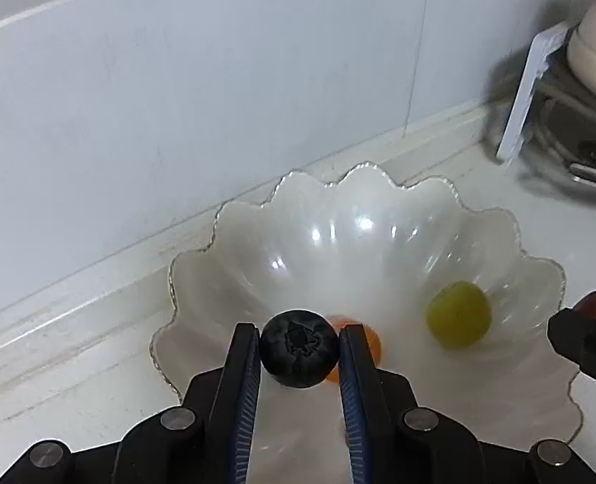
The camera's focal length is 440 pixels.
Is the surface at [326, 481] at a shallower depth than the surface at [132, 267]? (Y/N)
Y

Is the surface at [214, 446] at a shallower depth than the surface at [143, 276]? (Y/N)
Y

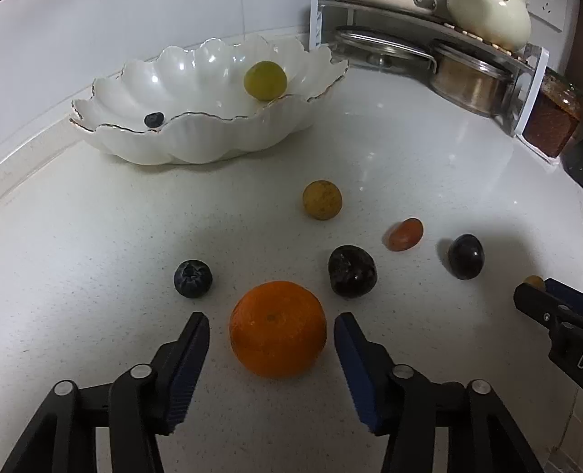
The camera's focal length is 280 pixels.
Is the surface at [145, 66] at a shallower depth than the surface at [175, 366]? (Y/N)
N

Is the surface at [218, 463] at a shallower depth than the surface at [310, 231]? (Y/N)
Y

